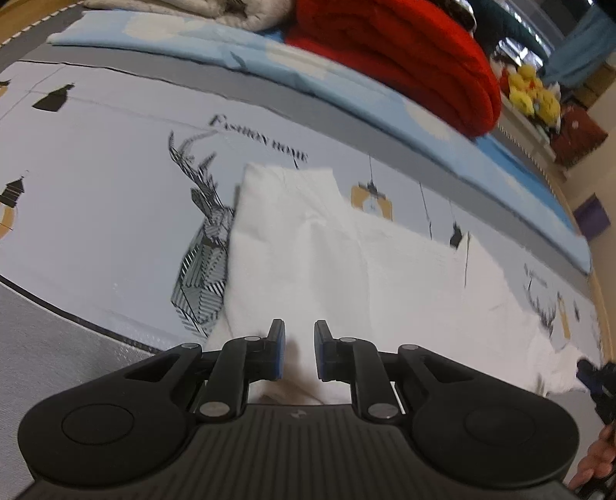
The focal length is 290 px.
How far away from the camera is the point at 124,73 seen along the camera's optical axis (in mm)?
293

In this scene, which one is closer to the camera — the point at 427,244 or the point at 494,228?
the point at 427,244

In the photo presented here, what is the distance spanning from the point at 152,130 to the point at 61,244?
0.529ft

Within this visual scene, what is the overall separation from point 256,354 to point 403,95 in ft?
2.203

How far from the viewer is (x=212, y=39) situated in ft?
1.242

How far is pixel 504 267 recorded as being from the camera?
16.44 inches

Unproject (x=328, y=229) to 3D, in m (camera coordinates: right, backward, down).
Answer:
(0.028, -0.288, -0.029)

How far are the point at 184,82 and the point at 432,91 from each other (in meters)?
0.538

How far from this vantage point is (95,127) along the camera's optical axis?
23.7cm

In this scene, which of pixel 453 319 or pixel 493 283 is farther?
pixel 493 283

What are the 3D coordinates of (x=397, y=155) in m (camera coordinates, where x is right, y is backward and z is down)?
(0.159, -0.430, -0.167)

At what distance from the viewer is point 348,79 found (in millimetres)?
472

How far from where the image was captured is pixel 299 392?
190 mm

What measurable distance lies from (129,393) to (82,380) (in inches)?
5.74

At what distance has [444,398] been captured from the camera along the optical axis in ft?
0.198

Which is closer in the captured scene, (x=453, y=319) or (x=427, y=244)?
(x=453, y=319)

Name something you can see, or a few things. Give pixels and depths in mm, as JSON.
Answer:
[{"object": "printed bedsheet", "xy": [115, 173], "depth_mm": 225}, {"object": "red folded blanket", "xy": [404, 57], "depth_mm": 479}, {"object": "white garment", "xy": [327, 239], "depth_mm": 281}, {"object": "folded light-blue sheet", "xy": [346, 89], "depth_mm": 447}]

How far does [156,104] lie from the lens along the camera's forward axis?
285 millimetres
